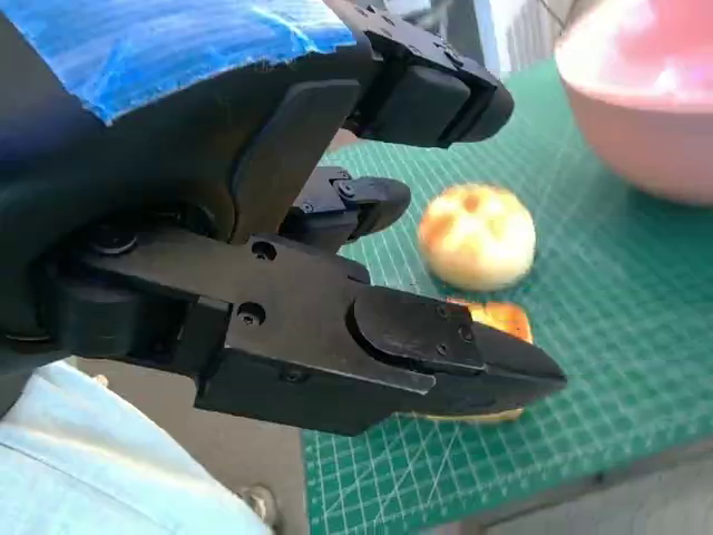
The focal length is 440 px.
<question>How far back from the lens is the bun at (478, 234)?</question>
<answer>Around 28.1 centimeters.</answer>
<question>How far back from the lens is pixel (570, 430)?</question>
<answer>Around 20.8 centimeters.</answer>
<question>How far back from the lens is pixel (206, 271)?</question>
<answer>Around 6.5 centimeters.</answer>
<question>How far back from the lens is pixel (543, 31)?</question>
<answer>Around 175.0 centimeters.</answer>
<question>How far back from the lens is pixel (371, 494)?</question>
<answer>Around 21.9 centimeters.</answer>
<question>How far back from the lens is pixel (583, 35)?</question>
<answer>Around 29.5 centimeters.</answer>
